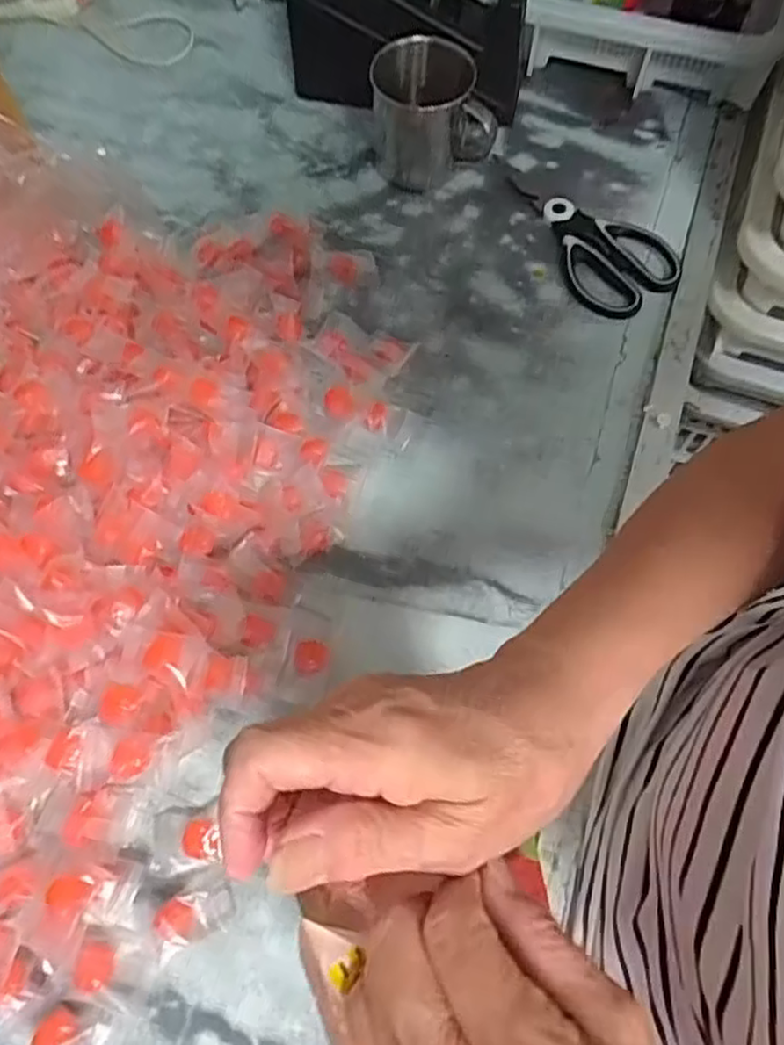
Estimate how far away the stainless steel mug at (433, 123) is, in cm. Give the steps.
Edge pixels: (420, 34), (420, 193)
Real span ~ 13.0 cm
Apparent span = 193 - 34 = 159 px
Focal length ~ 690 px
Distance = focal length * real span / apparent span = 690 * 13.0 / 159 = 56.4 cm
